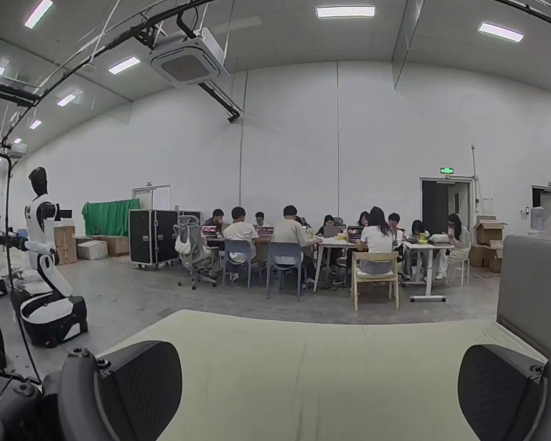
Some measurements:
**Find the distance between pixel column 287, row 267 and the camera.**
The depth of pixel column 287, row 267 is 130.6in.

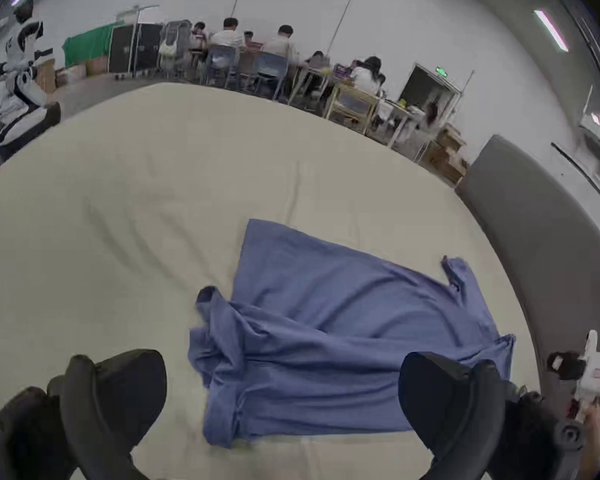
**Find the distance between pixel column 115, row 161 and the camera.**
The depth of pixel column 115, row 161 is 13.5in.

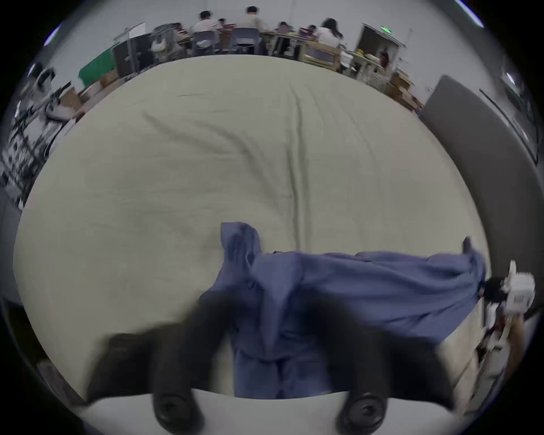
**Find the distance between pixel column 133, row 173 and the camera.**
The depth of pixel column 133, row 173 is 6.3in.

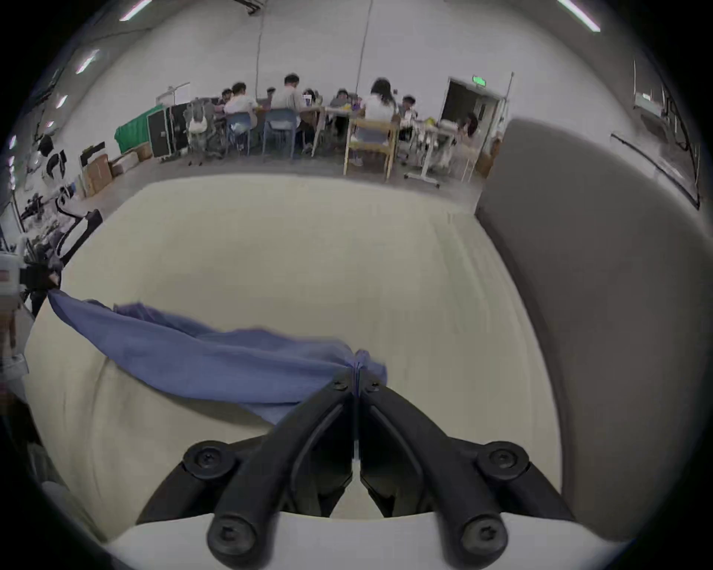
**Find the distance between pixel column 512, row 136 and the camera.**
The depth of pixel column 512, row 136 is 20.8in.

